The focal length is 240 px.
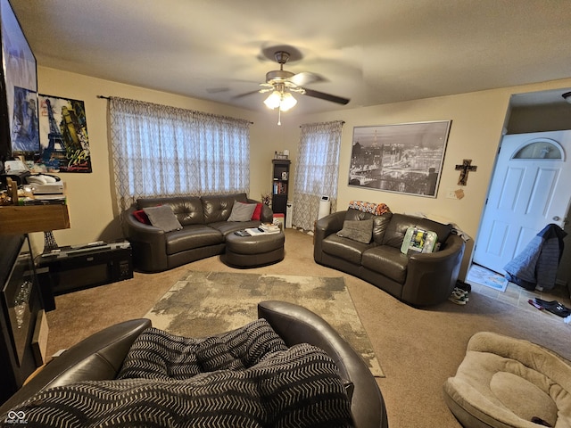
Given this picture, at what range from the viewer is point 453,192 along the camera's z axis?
10.4ft

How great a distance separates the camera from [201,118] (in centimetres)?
400

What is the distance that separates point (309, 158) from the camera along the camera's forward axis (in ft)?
15.8

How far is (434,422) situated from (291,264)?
2.25 metres

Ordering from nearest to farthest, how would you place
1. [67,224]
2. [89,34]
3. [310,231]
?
1. [67,224]
2. [89,34]
3. [310,231]

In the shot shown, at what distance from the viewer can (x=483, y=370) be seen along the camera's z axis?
65.4 inches

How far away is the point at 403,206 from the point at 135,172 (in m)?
4.09

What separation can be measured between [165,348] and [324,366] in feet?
2.72

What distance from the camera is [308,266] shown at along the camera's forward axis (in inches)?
135

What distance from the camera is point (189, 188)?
4.12 metres

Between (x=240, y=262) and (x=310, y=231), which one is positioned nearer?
(x=240, y=262)

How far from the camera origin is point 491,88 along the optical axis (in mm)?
2715

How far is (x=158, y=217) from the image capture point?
3.29 metres

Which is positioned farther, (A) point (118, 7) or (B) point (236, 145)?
(B) point (236, 145)

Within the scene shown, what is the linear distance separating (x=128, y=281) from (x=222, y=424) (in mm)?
2819

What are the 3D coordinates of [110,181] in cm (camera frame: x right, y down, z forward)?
(-255, -47, 344)

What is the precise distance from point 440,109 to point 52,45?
430 centimetres

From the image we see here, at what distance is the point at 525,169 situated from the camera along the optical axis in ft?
10.8

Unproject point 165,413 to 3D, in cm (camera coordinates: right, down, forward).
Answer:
(-28, 47, 56)

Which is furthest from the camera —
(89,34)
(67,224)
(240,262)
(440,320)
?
(240,262)

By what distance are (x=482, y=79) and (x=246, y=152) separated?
355 centimetres

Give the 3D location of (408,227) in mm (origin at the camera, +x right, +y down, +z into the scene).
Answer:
(1637, 185, 3164)

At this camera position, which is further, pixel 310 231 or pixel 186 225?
pixel 310 231
